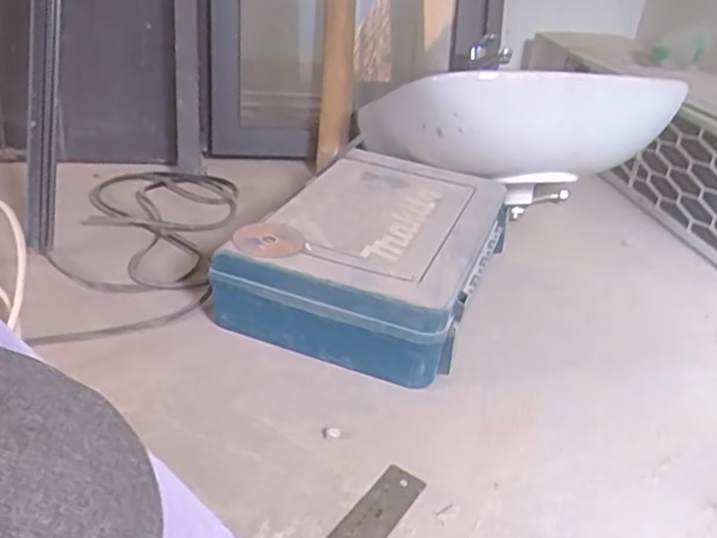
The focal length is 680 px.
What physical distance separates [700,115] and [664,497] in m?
0.81

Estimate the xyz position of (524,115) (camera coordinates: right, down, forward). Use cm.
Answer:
(24.7, -22.9, 101.3)

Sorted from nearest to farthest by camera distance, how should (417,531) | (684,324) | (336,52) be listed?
(417,531) < (684,324) < (336,52)

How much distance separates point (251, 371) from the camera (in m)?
0.81

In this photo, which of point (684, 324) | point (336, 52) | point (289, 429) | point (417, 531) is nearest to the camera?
point (417, 531)

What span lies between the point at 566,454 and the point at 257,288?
1.304 feet

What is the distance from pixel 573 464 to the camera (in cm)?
73.4

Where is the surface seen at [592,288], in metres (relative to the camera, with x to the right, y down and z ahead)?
(0.370, 0.031, 1.079)

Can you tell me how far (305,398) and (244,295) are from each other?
14.8 centimetres

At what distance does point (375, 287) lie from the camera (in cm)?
79.2

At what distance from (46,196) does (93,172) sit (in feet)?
0.83

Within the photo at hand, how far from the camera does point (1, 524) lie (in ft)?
0.55

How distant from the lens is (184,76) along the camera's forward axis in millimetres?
1179

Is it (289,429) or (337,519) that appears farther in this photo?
(289,429)

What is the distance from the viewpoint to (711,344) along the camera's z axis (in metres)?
0.98

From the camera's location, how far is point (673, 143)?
1.31 metres

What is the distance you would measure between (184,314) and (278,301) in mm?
155

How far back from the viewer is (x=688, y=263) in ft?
3.93

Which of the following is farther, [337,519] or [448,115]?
[448,115]

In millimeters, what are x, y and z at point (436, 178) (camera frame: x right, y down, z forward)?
(124, -144, 1092)

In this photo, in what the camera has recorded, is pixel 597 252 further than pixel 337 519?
Yes

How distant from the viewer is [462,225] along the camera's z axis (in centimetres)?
95.5

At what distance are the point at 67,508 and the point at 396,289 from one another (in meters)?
0.63
